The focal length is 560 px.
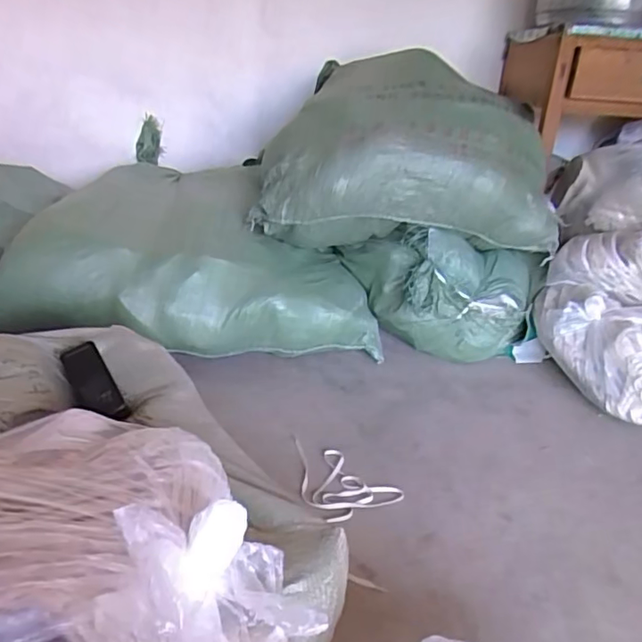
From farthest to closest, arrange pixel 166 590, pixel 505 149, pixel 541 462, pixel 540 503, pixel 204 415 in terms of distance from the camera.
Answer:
pixel 505 149 → pixel 541 462 → pixel 540 503 → pixel 204 415 → pixel 166 590

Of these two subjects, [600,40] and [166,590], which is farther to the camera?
[600,40]

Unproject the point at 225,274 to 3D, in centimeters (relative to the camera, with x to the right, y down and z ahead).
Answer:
(-22.3, -10.9, 130.1)

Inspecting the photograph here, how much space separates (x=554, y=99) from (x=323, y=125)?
692 mm

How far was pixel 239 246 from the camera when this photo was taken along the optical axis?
1.467 metres

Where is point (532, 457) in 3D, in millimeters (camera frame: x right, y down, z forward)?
(423, 273, 1115)

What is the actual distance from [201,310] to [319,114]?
584 mm

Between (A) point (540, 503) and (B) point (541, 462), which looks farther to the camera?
(B) point (541, 462)

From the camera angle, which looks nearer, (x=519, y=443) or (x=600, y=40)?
(x=519, y=443)

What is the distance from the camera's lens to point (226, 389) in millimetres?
1278

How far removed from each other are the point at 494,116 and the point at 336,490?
0.962 metres

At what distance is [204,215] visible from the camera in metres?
1.588

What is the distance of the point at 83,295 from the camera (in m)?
1.260

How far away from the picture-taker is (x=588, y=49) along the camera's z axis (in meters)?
1.450

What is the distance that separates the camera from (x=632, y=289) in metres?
1.365

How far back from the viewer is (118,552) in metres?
0.410

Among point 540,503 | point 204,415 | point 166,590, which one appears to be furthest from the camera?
point 540,503

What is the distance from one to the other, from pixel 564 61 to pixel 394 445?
113.9cm

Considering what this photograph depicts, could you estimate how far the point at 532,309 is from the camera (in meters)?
1.482

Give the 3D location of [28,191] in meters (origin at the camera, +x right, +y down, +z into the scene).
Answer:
(-0.870, -0.387, 1.664)

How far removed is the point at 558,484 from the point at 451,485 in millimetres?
203

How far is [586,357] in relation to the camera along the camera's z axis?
4.242 ft

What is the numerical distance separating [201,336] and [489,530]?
28.95 inches
